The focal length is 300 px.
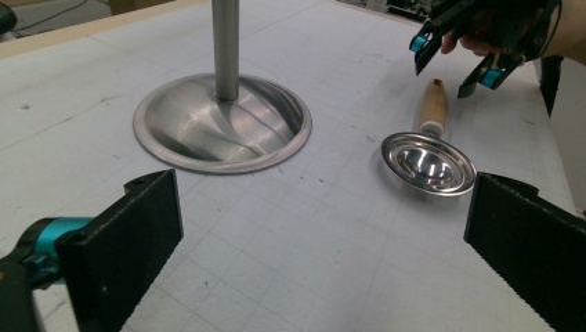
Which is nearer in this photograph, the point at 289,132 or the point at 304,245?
the point at 304,245

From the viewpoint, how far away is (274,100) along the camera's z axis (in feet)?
0.93

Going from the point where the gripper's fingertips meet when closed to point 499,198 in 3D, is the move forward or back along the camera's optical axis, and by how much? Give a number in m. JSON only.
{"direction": "back", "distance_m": 0.032}

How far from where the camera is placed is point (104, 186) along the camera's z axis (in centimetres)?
18.9

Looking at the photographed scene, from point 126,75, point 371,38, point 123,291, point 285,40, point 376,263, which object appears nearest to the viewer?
point 123,291

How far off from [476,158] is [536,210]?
8.75 inches

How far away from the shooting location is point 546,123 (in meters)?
0.33

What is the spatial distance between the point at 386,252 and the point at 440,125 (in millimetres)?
144

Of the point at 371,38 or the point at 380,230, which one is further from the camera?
the point at 371,38

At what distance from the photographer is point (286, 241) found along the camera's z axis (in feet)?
0.58

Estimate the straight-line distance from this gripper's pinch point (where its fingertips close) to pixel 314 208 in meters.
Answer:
0.09

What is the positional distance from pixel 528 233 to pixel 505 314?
0.12 metres

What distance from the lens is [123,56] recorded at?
0.32 m

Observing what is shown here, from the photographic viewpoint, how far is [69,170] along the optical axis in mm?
195

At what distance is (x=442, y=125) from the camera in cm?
26.7

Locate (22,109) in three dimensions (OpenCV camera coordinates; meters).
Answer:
(-0.212, -0.044, 0.233)

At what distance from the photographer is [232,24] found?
0.690 feet

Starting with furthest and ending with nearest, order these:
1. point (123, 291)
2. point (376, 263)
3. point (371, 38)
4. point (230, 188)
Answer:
point (371, 38) > point (230, 188) > point (376, 263) > point (123, 291)

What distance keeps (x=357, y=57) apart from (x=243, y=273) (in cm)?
33.3

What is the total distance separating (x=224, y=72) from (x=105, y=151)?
0.339ft

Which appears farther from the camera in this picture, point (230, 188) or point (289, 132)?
point (289, 132)

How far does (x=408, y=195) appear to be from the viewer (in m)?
0.22

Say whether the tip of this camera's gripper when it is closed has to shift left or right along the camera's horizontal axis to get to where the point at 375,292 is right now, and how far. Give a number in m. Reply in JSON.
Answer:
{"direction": "right", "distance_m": 0.034}

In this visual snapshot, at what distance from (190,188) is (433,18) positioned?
0.28m

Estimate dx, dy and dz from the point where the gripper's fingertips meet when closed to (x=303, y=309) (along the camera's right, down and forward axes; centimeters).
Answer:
(-0.5, 6.4, 3.6)

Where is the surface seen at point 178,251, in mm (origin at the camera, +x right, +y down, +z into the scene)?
(-62, 46, 163)

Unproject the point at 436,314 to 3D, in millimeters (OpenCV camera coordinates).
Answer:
(75, 78, 156)
